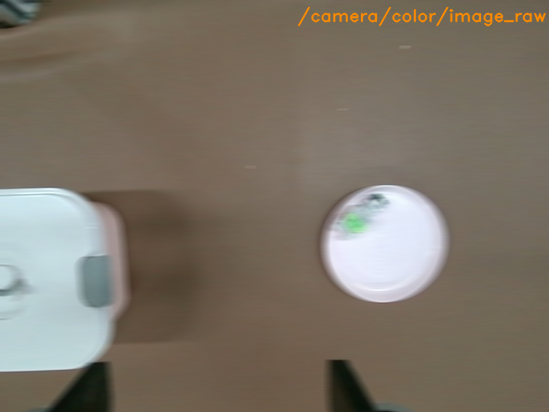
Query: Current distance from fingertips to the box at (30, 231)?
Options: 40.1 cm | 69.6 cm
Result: 40.1 cm
